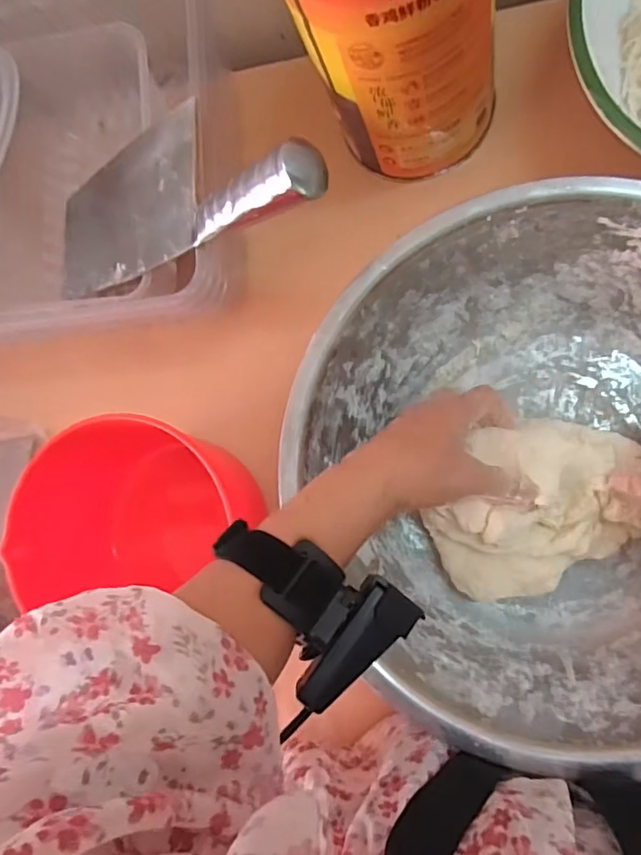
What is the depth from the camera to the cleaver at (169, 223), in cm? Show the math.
Opposite edges: (63, 275), (323, 157)
Real span across the view ≈ 20.2 cm
Span in the image = √((323 − 63)² + (275 − 157)²) = 286 px
Focal length ≈ 550 px
Depth = focal length × real span ÷ span in the image = 550 × 20.2 ÷ 286 = 38.8 cm
